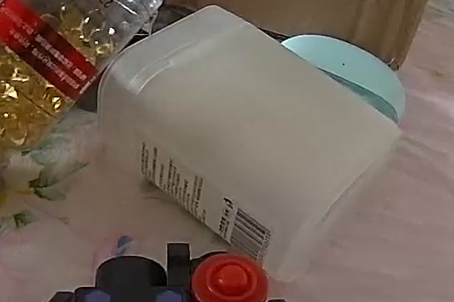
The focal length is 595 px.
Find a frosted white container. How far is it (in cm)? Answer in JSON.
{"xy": [249, 121], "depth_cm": 17.3}
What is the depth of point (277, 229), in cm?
16.3
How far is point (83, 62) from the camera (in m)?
0.171
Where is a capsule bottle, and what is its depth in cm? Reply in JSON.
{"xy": [26, 57], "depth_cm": 16.2}
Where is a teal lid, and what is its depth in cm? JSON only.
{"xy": [352, 65], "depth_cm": 22.8}
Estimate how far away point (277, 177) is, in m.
0.163
